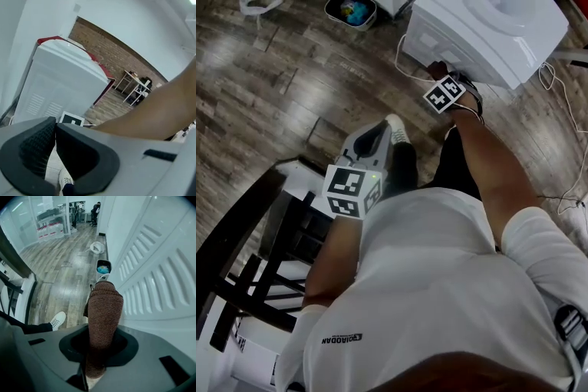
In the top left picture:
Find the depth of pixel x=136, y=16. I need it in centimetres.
Approx. 234.4 cm.

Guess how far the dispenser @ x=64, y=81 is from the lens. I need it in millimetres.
Approx. 328 mm.

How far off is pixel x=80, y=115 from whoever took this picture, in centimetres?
Approx. 43.6 cm.

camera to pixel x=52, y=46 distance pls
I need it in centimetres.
Approx. 28.4 cm.

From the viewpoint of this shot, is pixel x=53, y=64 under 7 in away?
No.

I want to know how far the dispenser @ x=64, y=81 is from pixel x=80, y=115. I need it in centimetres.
Approx. 17.6 cm.

